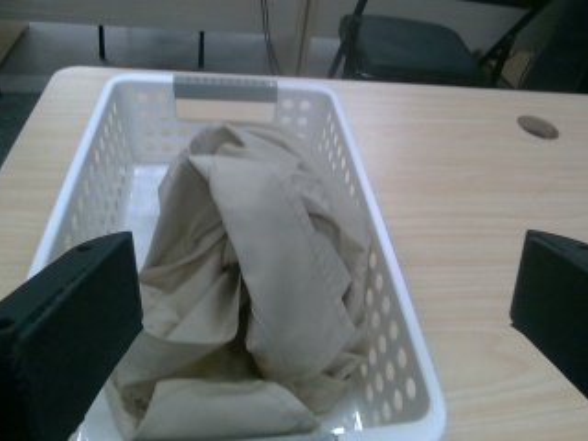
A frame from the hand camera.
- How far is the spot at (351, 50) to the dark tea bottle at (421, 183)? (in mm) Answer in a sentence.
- I don't see a dark tea bottle.
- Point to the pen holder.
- I can't see the pen holder here.
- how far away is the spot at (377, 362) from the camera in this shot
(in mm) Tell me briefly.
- Depth: 211 mm.
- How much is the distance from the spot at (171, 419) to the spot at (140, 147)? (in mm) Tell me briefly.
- Estimated: 245 mm.
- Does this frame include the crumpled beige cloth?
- yes
